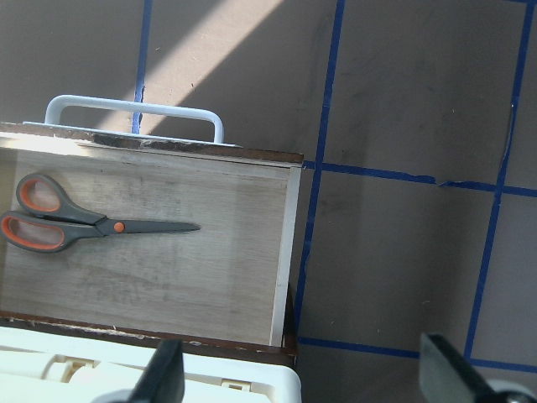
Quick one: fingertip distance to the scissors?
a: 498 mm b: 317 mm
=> b
